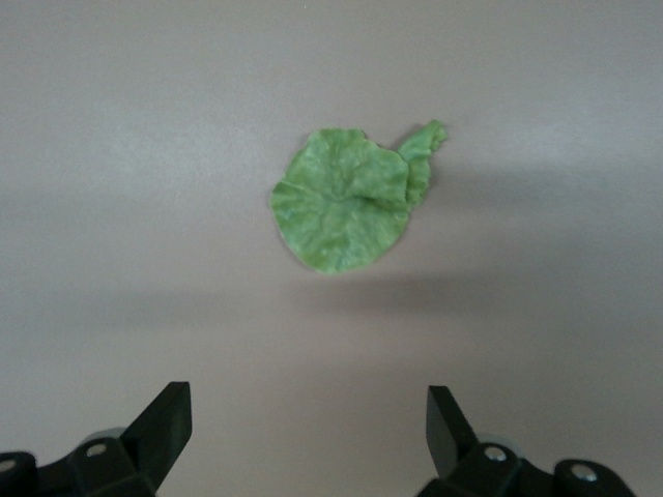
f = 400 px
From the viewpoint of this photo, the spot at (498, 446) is 10.6cm away.
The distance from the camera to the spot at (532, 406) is 35.9cm.
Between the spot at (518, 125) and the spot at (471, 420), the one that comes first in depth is the spot at (518, 125).
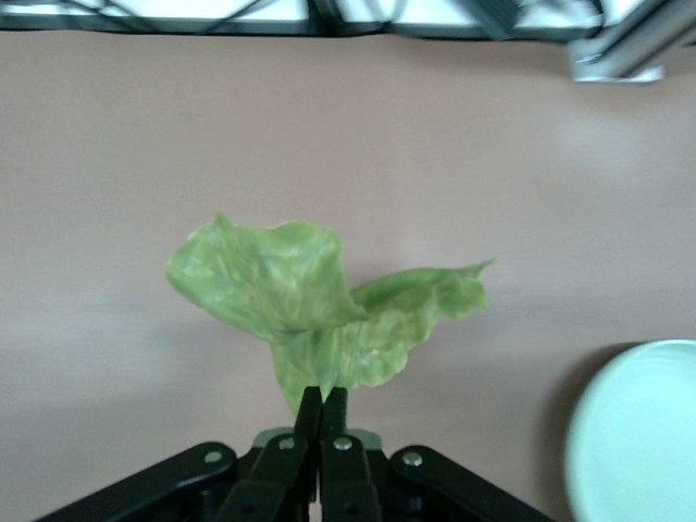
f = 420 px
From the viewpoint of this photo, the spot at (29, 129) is 31.9cm away.
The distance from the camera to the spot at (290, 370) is 17.0cm.
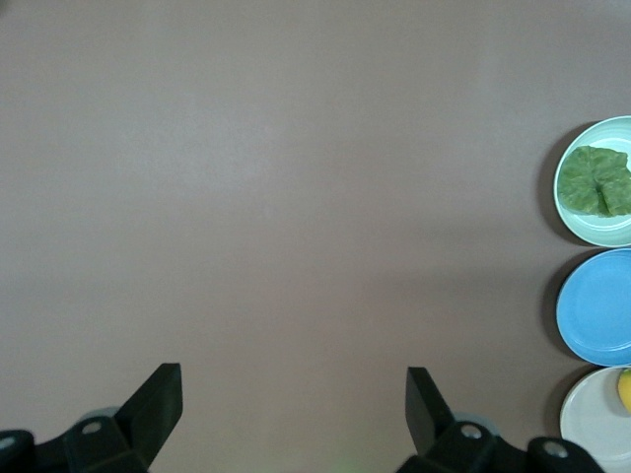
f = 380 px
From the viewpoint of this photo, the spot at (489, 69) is 58.5cm away.
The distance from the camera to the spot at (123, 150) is 61.9cm.
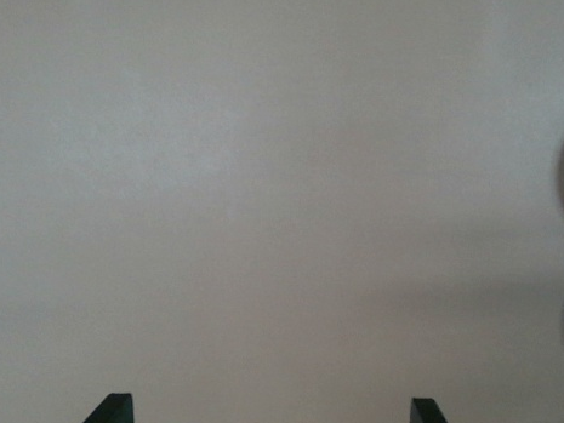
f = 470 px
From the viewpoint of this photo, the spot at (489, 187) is 61.2cm away.
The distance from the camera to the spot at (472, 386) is 63.1cm.
